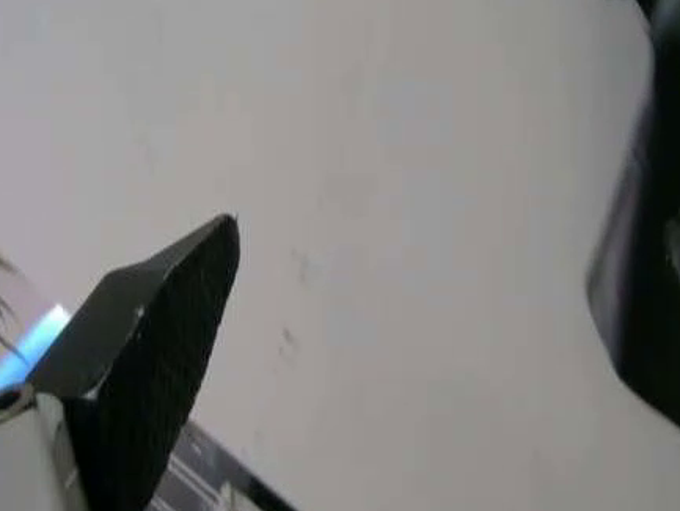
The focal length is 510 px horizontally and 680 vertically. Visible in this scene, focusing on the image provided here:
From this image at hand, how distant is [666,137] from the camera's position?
0.203m

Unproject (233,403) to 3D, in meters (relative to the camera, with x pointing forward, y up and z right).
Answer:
(0.703, -0.146, -0.139)

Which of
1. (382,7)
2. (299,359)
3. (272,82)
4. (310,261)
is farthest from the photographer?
(299,359)

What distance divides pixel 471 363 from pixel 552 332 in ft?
0.261

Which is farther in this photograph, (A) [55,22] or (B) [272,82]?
(A) [55,22]

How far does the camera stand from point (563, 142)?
0.273 meters

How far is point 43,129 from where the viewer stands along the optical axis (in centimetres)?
57.7

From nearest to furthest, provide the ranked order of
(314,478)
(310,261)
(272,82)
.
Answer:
1. (272,82)
2. (310,261)
3. (314,478)

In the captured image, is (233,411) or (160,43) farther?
(233,411)

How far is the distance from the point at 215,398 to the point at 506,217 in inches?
20.16

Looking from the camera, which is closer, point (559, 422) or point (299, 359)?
point (559, 422)

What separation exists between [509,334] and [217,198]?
0.895ft

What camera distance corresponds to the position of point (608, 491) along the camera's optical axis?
0.406 meters

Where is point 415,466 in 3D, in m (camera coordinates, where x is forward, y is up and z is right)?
(0.546, -0.168, 0.081)

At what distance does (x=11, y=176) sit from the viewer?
2.253 ft

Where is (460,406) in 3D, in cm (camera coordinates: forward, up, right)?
(44.9, -10.0, 10.8)

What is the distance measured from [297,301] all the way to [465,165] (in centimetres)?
22.9

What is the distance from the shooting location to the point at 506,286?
35.1cm

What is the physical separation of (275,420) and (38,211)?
0.366m

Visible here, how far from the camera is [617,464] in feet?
1.258

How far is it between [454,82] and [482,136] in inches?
1.18

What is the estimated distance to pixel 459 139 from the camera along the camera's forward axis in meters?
0.308

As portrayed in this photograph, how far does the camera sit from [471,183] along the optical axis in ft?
1.049
